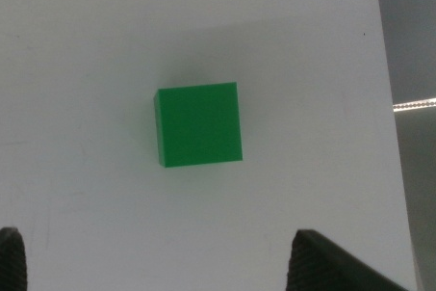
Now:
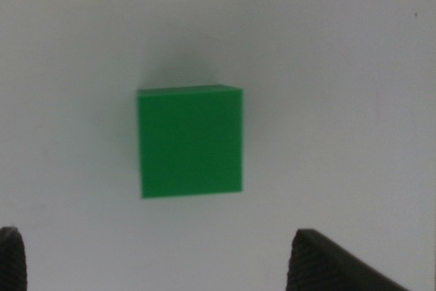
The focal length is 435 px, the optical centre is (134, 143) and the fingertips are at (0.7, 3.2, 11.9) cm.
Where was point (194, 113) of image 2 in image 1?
[202, 100]
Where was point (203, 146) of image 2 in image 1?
[210, 125]
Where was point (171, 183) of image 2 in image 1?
[187, 154]
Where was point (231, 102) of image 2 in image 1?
[229, 91]
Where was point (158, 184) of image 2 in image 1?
[177, 155]
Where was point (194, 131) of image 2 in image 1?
[203, 114]
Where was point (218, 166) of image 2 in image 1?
[222, 140]
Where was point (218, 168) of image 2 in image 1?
[222, 142]
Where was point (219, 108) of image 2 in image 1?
[220, 96]
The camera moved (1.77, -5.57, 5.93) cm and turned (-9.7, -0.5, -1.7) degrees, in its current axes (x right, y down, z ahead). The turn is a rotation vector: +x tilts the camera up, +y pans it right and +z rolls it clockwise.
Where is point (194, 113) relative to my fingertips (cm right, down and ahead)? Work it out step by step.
In image 1: (202, 100)
Lens distortion: small
With the camera's turn undone = (202, 100) rotated by (9.7, 0.5, 1.7) degrees = (211, 26)
Shift in y = 26 - 113 = -87 px
Pixels from centre = 26 - 143 = -117 px
Depth = (focal length * move down - pixels from centre * move ahead) / shift = (435 * (-5.57) - (-117) * 5.93) / (-87) = (-2422.95 - (-693.81)) / (-87) = -1729.14 / (-87) = 19.9 cm
Right of the camera = (x - centre x) * depth / focal length = (194 - 134) * 19.9 / 435 = 2.7 cm
Down from the camera = (y - centre y) * depth / focal length = (113 - 143) * 19.9 / 435 = -1.4 cm
From the fingertips = (right, down, depth) - fingertips = (2.7, -1.4, 19.9) - (0.7, 3.2, 11.9) = (2.0, -4.6, 8.0) cm
Between the fingers? no
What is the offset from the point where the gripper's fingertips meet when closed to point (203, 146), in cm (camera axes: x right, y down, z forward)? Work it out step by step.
In image 1: (210, 125)
Lens distortion: small
With the camera's turn undone = (210, 125) rotated by (9.7, 0.5, 1.7) degrees = (217, 52)
Shift in y = 52 - 146 = -94 px
Pixels from centre = 52 - 143 = -91 px
Depth = (focal length * move down - pixels from centre * move ahead) / shift = (435 * (-5.57) - (-91) * 5.93) / (-94) = (-2422.95 - (-539.63)) / (-94) = -1883.32 / (-94) = 20.0 cm
Right of the camera = (x - centre x) * depth / focal length = (203 - 134) * 20.0 / 435 = 3.2 cm
Down from the camera = (y - centre y) * depth / focal length = (146 - 143) * 20.0 / 435 = 0.1 cm
From the fingertips = (right, down, depth) - fingertips = (3.2, 0.1, 20.0) - (0.7, 3.2, 11.9) = (2.5, -3.1, 8.1) cm
Between the fingers? no
